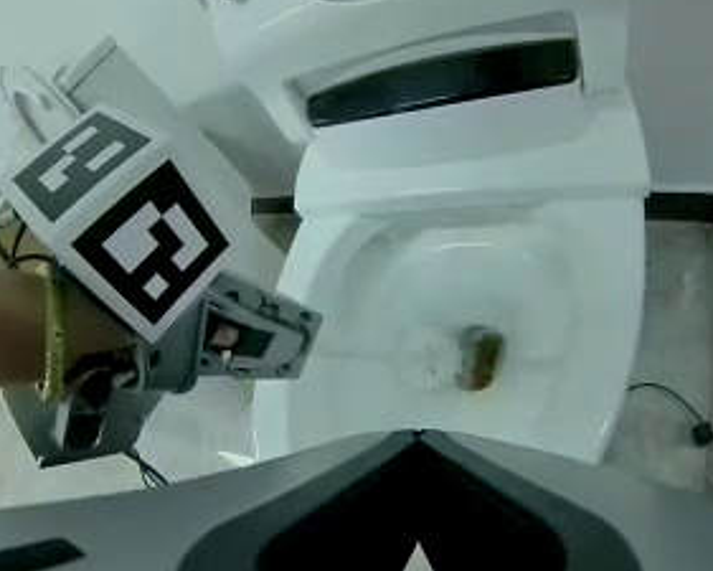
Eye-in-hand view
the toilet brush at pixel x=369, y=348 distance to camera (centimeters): 52.2
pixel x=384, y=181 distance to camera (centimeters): 42.3
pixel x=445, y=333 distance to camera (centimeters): 57.2
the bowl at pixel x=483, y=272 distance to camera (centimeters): 50.7
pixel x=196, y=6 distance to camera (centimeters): 61.2
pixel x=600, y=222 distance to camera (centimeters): 30.8
